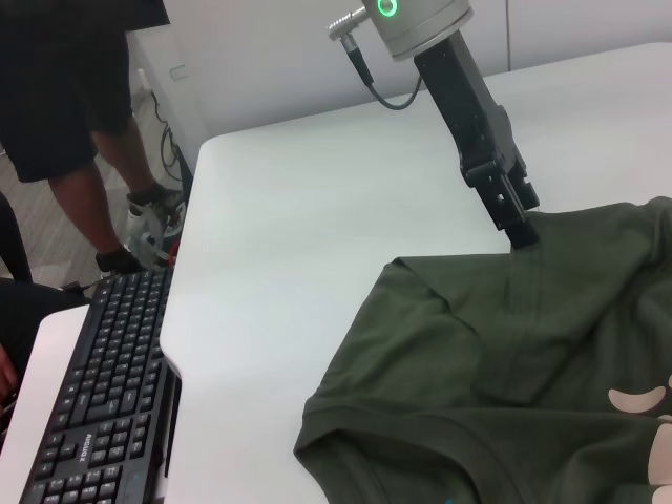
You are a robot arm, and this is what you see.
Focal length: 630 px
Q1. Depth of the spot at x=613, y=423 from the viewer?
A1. 13.1 in

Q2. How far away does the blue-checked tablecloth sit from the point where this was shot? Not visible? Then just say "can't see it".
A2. can't see it

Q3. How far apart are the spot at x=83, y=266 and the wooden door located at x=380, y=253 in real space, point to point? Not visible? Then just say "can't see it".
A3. can't see it

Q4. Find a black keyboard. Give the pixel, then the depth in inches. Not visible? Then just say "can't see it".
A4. x=95, y=399, 28.4 in

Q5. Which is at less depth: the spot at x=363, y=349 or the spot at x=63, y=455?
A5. the spot at x=363, y=349

